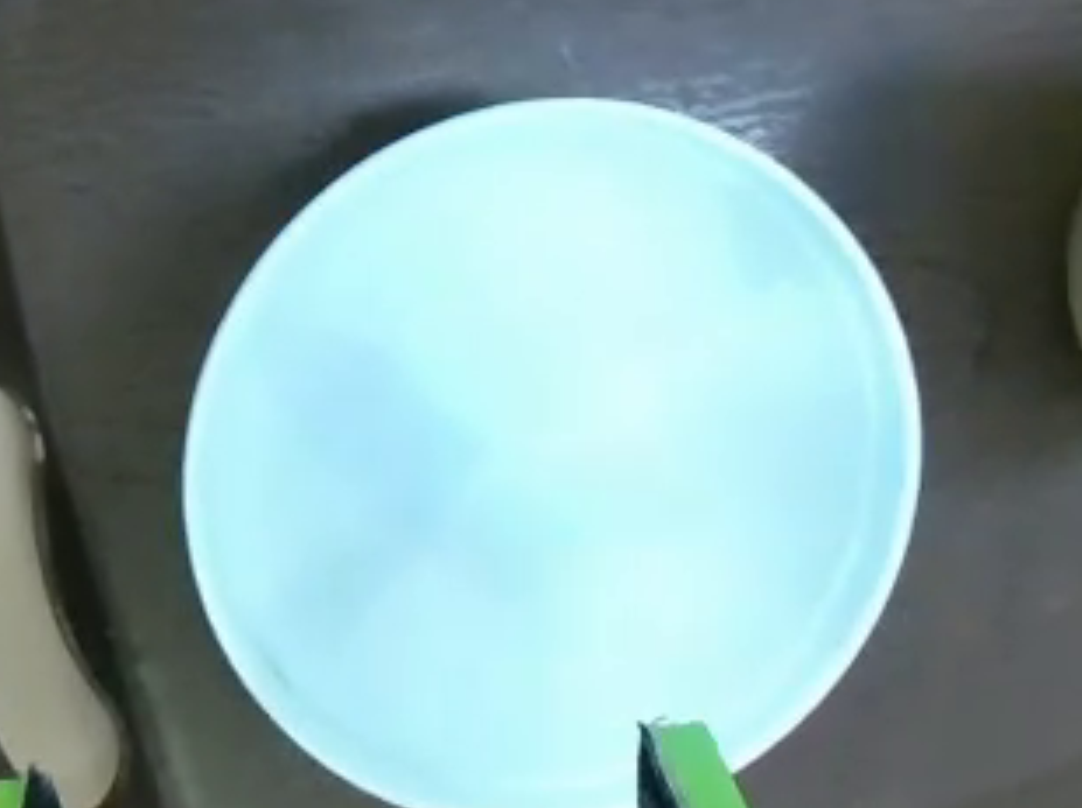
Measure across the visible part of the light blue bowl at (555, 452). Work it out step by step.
Physical size ≈ 11.4 cm
Edges: (207, 619), (892, 306)
Size in the image = sqrt((892 - 207)^2 + (619 - 306)^2) = 753 px
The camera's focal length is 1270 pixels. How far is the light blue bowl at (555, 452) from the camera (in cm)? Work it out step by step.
Depth = focal length * physical size / size in the image = 1270 * 11.4 / 753 = 19.2 cm
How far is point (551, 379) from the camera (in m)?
0.197
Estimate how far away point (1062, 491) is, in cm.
26.5
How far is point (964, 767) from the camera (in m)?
0.274
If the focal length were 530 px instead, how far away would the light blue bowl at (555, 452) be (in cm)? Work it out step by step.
Depth = focal length * physical size / size in the image = 530 * 11.4 / 753 = 8.0 cm
